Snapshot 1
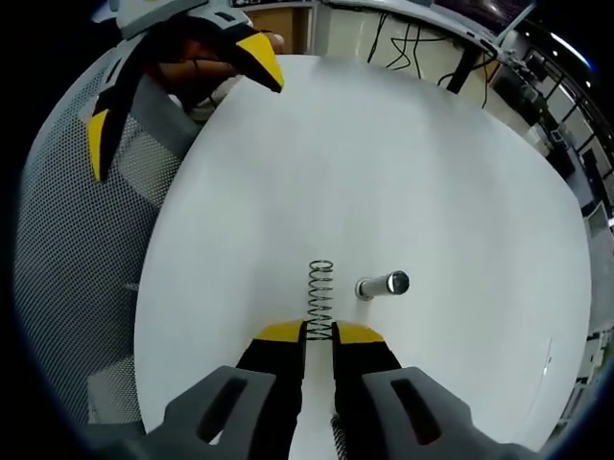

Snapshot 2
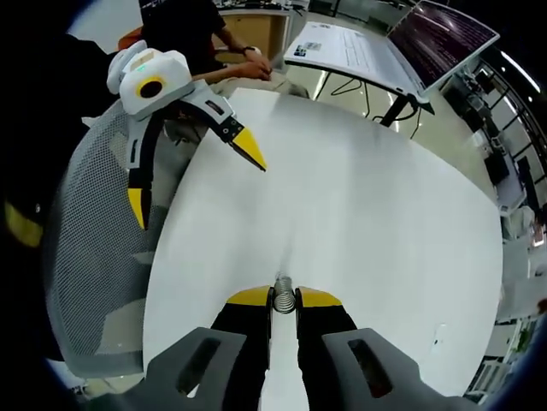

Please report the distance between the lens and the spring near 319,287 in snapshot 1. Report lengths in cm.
14.5
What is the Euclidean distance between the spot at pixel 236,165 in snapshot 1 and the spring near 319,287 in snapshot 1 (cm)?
13.5
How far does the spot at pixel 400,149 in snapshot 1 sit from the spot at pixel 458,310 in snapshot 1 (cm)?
17.2
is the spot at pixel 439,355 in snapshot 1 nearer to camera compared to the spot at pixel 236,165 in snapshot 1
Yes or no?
Yes.
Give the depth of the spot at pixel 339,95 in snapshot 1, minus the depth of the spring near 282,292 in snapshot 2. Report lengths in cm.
10.4
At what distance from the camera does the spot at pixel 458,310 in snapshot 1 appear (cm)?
13.9
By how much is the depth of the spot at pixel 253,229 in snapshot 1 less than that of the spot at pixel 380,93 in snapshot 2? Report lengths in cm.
145.3
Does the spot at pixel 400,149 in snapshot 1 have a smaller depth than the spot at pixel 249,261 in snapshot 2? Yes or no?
Yes.
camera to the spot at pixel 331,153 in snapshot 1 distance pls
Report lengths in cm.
18.3
